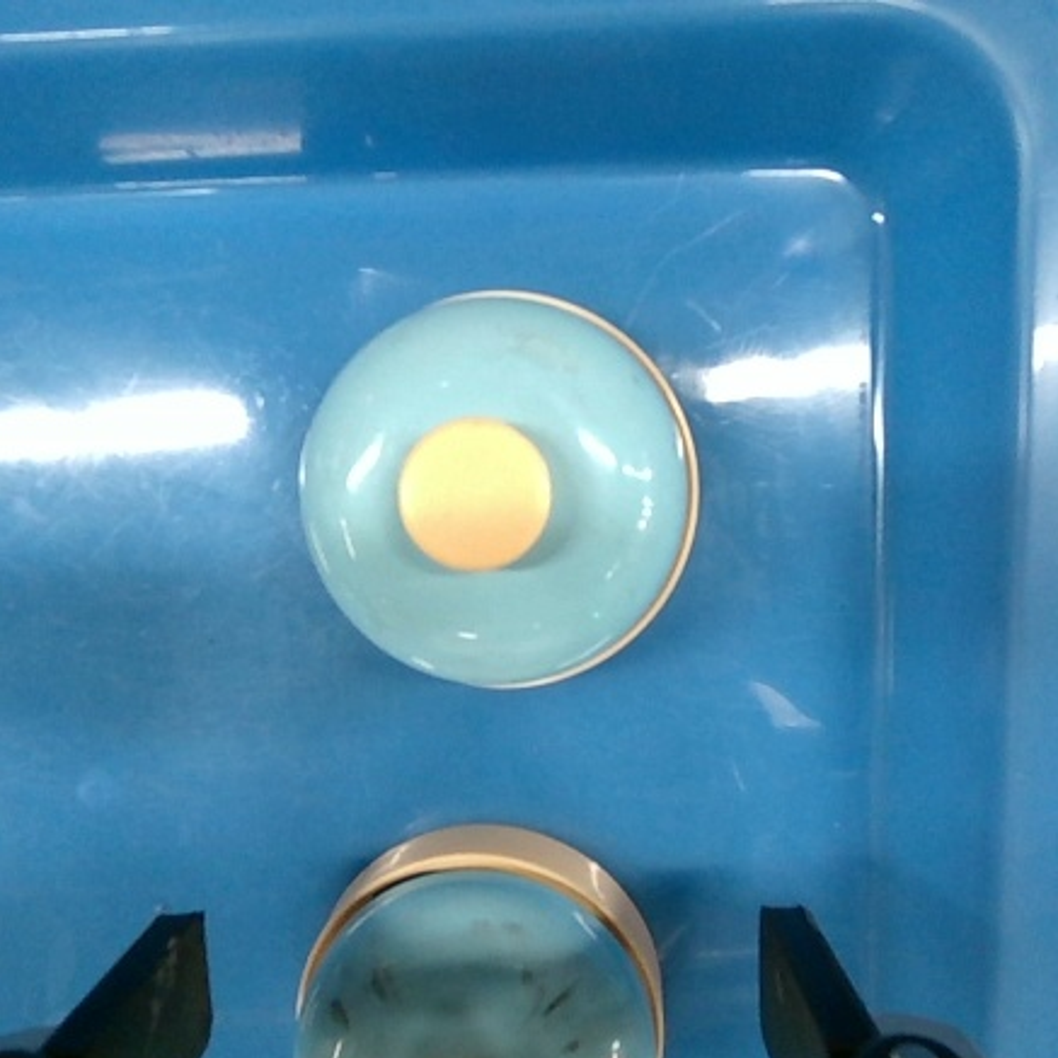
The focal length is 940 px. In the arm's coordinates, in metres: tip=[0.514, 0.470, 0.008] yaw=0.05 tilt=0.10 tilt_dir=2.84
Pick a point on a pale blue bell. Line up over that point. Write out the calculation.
Pale blue bell: pixel (478, 984)
Spot straight below the gripper: (483, 925)
Offset right in the picture ≈ 0.003 m
Offset up in the picture ≈ 0.003 m
Picture right, in the arm's axes = (cos(yaw), sin(yaw)) = (cos(0.05), sin(0.05)) = (0.999, 0.050)
Picture up, in the arm's axes = (-sin(yaw), cos(yaw)) = (-0.050, 0.999)
Move = offset right · picture right + offset up · picture up = 0.003 · (0.999, 0.050) + 0.003 · (-0.050, 0.999) = (0.003, 0.003) m
Target = tip + move = (0.514, 0.470) + (0.003, 0.003) = (0.517, 0.473) m
Length of the move = √(0.003² + 0.003²) = 0.004 m
Lined up to begin with (within 0.02 m)? 0.004 < 0.02, so yes
